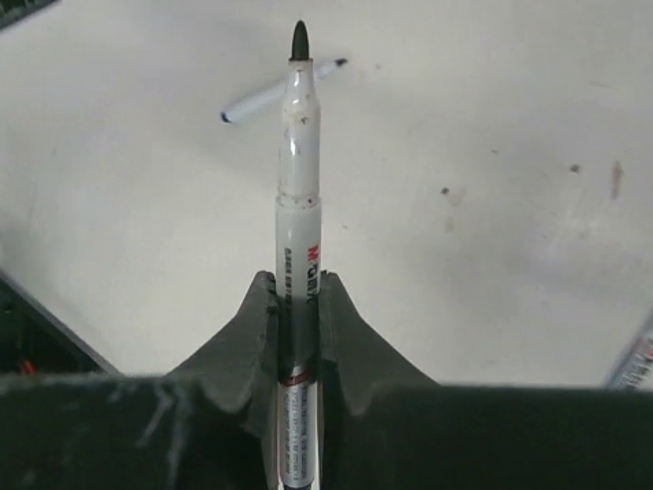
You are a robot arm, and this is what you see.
Query: is the point at [259, 341] behind the point at [151, 207] depth-wise
Result: No.
Query: Distance of the point at [236, 301] from the lens?
Result: 0.328 m.
Query: whats closer to the camera the point at [45, 143] or the point at [482, 275]
Result: The point at [482, 275].
Query: Tell me the distance from the camera to the point at [395, 100].
Result: 0.273 m.
Query: Give the depth of the point at [538, 7] relative to the camera.
Result: 0.237 m.
Query: Taking depth into account, what's the distance between the point at [151, 207] and the point at [538, 7]?
Result: 0.265 m.
